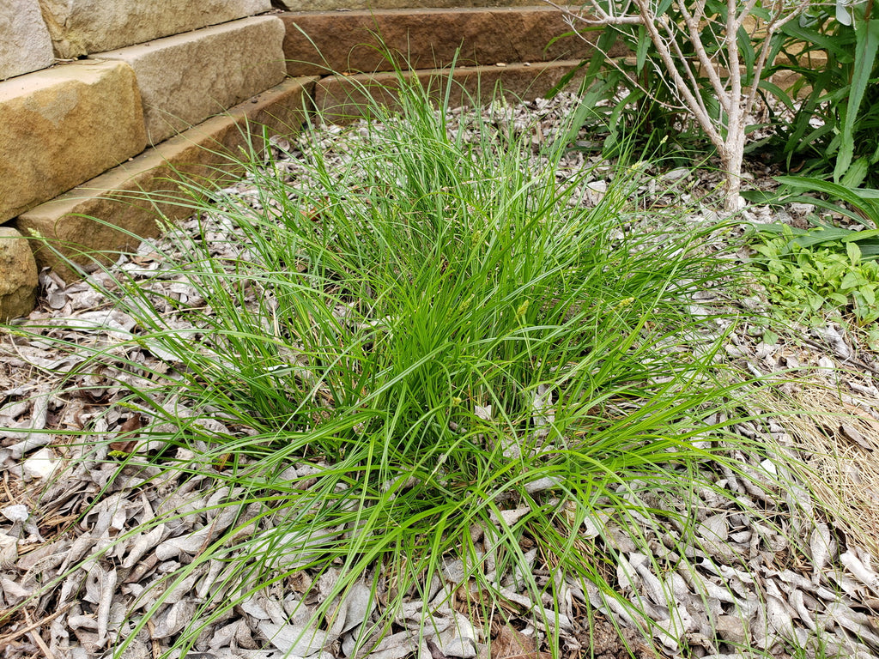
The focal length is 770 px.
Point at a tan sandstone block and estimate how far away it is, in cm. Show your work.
Position in the image: (426, 39)
Edge pixels: (286, 41), (589, 44)
Size in the image = sqrt((589 - 286)^2 + (44 - 41)^2) = 303 px
Real size ≈ 68.0 cm
Distance from the camera = focal length * real size / size in the image = 770 * 68.0 / 303 = 172.8 cm
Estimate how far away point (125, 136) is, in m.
1.246
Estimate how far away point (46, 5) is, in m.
1.156
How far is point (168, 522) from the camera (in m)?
0.903
